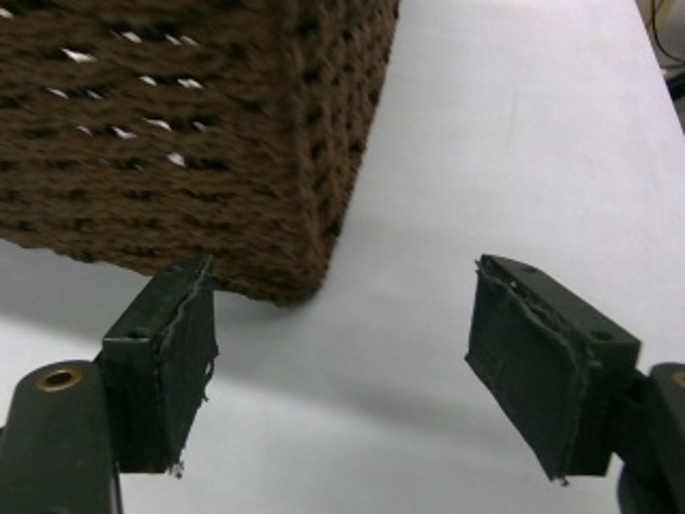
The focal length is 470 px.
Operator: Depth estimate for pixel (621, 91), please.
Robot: About 9.3 inches.
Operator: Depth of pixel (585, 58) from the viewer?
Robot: About 10.1 inches.
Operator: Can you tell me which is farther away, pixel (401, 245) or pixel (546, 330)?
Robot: Pixel (401, 245).
